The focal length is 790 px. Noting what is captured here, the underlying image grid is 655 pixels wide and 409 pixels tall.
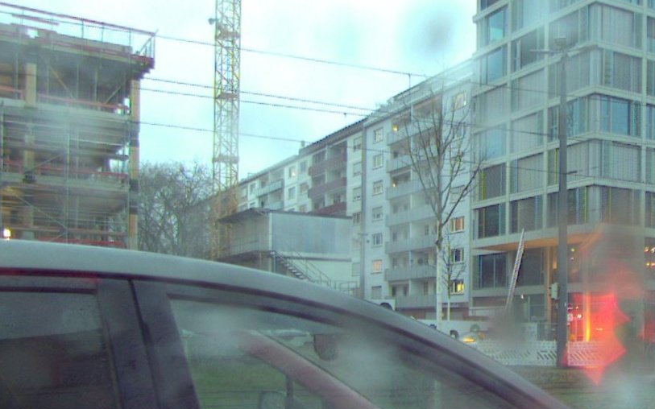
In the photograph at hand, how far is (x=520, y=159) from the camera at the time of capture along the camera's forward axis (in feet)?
203

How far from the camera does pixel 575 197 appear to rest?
183 ft

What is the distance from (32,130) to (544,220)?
116 feet

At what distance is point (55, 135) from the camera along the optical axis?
43.3 meters

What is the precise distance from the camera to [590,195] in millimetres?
54892

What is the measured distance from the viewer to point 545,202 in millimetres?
58850

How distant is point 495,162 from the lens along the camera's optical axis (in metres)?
64.6

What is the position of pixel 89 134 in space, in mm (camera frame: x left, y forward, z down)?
(13900, 48672, -3787)

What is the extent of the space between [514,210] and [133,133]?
30.5 m

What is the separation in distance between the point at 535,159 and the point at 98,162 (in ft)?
103

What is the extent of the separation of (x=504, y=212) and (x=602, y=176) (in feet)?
31.0

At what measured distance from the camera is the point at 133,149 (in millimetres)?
45945

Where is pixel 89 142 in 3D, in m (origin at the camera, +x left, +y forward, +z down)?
(14.47, 50.50, -3.48)

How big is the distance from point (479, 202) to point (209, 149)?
75.6 ft

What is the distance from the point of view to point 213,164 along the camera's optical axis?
6832cm

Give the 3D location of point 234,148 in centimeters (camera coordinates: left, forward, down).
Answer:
(759, 6800, -428)

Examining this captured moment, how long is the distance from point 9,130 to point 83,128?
4990 mm

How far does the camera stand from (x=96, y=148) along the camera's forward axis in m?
43.3
